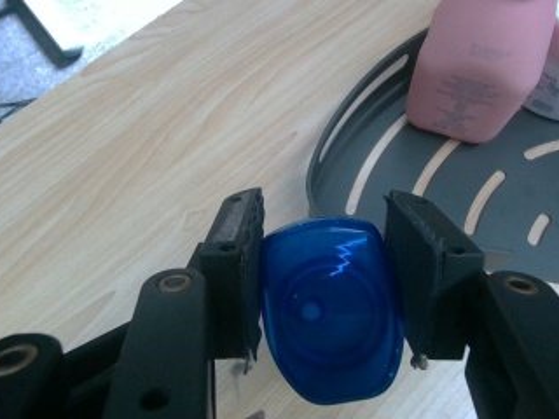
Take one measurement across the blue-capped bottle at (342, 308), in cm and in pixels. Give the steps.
Actual span ≈ 3.3 cm
Edges: (264, 321), (398, 299)
Span in pixels = sqrt((398 - 264)^2 + (321 - 299)^2) = 136 px
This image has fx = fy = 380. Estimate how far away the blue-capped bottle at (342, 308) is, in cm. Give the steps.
Depth = focal length * actual span / span in pixels = 380 * 3.3 / 136 = 9.2 cm
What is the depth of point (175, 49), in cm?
34.4
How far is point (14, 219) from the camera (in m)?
0.29
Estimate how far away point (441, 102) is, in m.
0.25
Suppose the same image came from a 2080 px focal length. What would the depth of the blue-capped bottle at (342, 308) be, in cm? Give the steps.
Depth = focal length * actual span / span in pixels = 2080 * 3.3 / 136 = 50.5 cm
